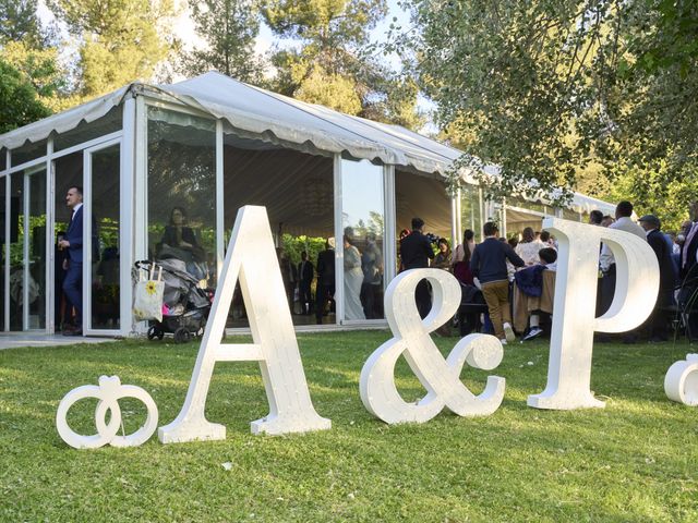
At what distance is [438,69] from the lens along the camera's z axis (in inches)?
325

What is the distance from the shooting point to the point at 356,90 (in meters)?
28.6

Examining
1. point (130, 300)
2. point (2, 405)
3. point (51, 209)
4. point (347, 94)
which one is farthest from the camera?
point (347, 94)

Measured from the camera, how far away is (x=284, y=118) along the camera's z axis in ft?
33.8

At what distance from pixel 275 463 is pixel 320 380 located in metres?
2.27

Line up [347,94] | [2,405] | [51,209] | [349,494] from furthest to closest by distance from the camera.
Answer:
1. [347,94]
2. [51,209]
3. [2,405]
4. [349,494]

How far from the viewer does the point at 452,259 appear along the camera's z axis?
35.8 feet

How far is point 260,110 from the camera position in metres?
10.3

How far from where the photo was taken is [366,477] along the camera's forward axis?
257 centimetres

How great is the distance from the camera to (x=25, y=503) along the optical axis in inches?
87.9

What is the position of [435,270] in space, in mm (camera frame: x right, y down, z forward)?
(423, 45, 3633)

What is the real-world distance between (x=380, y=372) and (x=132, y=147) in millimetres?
5880

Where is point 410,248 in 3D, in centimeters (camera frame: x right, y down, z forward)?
(80, -16, 962)

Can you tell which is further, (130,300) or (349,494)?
(130,300)

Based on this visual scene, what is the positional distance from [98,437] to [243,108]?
7.52 metres

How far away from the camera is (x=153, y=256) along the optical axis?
28.0ft

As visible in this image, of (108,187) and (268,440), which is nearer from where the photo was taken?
(268,440)

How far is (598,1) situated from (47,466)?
6.25 m

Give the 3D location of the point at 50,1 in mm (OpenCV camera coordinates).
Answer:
(-10488, -9146, 26172)

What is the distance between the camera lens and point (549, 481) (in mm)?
2562

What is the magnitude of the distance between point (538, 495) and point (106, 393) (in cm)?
163

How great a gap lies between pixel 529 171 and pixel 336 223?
342cm

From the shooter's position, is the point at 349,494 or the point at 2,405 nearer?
the point at 349,494
